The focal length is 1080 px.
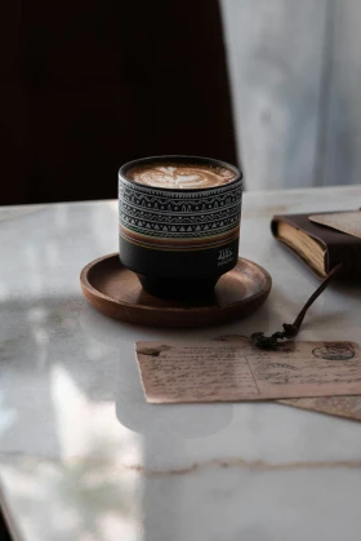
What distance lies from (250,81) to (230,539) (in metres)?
1.77

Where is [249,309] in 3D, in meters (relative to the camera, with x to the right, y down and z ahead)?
(0.06, 0.03, 0.87)

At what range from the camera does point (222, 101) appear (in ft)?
5.15

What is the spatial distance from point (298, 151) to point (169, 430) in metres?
1.45

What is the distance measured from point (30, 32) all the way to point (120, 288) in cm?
68

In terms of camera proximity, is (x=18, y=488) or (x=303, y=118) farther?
(x=303, y=118)

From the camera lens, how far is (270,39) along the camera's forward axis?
215 cm

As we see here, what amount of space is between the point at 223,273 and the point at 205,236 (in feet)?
0.16

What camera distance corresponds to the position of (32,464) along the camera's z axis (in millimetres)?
638

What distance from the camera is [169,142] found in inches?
61.3

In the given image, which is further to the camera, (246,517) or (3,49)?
(3,49)

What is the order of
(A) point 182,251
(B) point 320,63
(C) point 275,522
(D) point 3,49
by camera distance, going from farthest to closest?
(B) point 320,63, (D) point 3,49, (A) point 182,251, (C) point 275,522

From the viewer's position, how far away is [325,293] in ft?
3.06

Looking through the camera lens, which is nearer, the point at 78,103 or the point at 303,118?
the point at 78,103

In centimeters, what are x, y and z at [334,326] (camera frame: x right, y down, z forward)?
(12, 4, 87)

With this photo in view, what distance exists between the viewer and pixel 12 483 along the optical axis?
24.3 inches

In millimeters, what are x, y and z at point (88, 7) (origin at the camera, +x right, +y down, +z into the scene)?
(-129, -369, 1502)

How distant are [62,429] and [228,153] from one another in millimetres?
946

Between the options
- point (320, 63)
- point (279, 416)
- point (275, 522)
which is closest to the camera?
point (275, 522)

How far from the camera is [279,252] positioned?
40.6 inches

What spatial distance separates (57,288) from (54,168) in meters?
0.61

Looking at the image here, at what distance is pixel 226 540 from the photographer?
571 millimetres

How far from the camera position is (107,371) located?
0.77m
